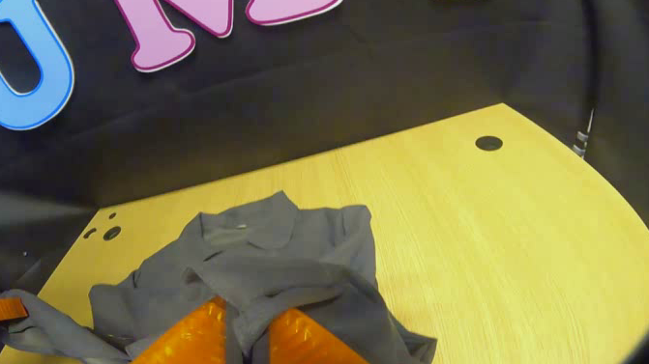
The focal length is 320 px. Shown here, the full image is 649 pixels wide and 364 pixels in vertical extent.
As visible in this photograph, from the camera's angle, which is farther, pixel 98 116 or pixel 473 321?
pixel 98 116

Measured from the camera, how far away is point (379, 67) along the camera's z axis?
52.5 centimetres

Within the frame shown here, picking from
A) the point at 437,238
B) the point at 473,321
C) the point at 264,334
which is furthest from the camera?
the point at 437,238

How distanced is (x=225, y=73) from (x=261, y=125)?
13.4cm

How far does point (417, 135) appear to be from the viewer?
0.639 metres

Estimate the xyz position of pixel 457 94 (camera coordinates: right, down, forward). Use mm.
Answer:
(298, -203, 609)

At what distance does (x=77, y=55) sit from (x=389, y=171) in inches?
23.91

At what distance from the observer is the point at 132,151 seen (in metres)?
0.531

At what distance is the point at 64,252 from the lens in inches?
25.87

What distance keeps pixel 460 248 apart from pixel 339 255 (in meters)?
0.168

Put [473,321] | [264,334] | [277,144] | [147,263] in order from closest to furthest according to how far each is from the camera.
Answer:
[264,334] < [473,321] < [147,263] < [277,144]

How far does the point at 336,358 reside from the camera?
0.300ft

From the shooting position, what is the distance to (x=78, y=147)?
48.4cm

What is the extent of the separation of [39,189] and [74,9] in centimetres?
51.5

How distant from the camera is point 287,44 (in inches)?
17.97

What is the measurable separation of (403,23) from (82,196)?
2.663ft

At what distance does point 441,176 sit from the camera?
1.713 feet

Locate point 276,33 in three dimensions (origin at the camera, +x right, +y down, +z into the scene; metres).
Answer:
(-0.064, -0.266, 0.437)

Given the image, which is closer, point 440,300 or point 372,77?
point 440,300

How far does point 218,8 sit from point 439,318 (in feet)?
1.819

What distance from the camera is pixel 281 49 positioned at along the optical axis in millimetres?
460

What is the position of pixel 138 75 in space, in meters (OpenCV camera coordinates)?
(-0.301, -0.204, 0.424)

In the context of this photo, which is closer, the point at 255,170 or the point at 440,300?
the point at 440,300
